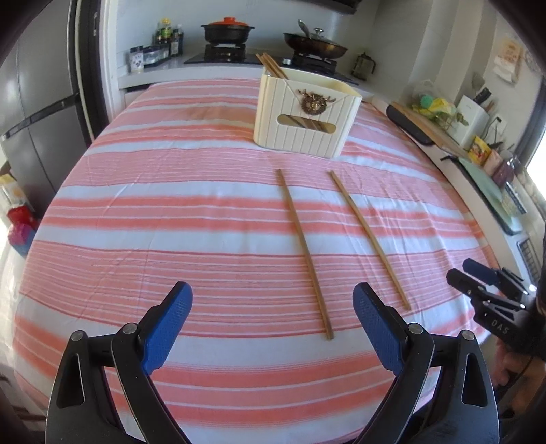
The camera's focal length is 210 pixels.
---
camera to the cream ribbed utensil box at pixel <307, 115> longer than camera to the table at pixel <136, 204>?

Yep

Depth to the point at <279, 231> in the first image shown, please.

About 234 millimetres

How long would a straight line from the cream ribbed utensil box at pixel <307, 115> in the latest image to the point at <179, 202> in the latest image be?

About 222 millimetres

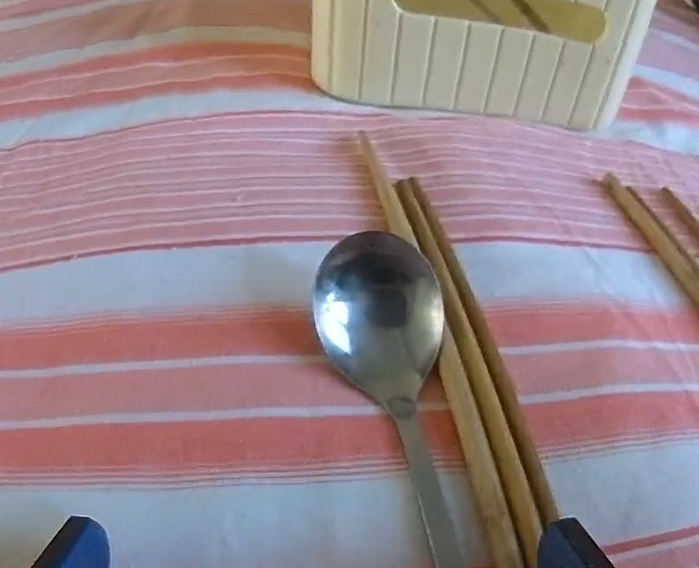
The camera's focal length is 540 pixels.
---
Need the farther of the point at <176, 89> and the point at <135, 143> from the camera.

The point at <176, 89>

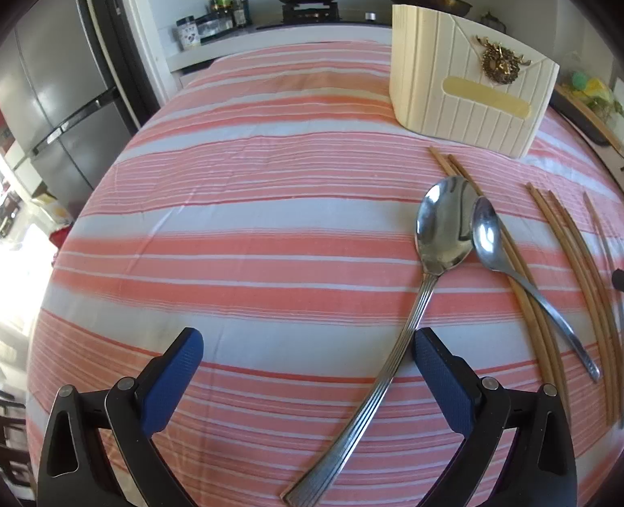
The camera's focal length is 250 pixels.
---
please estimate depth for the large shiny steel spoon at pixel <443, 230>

About 125 millimetres

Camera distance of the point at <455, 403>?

About 63 millimetres

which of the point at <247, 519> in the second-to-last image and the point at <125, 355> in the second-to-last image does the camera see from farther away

The point at <125, 355> in the second-to-last image

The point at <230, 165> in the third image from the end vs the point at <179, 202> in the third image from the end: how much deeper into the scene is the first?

About 56 millimetres

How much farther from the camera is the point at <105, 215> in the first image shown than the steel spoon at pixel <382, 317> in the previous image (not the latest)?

63 millimetres

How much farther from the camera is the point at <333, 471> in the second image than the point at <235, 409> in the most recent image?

31 millimetres

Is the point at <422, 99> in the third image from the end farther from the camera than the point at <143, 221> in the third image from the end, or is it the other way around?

The point at <422, 99> in the third image from the end

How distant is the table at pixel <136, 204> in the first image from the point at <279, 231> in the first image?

About 180 millimetres

